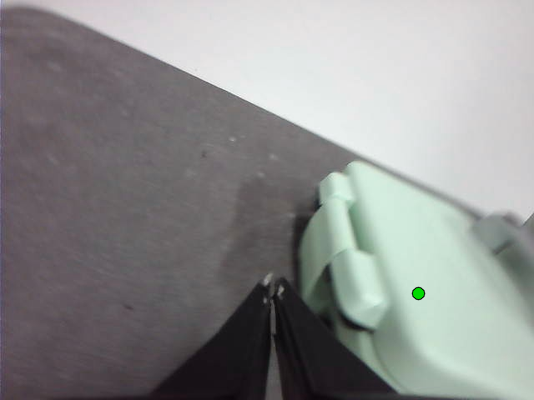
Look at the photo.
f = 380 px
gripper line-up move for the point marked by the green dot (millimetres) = 92 to the right / 70 down
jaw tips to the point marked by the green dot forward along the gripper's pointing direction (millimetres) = 102
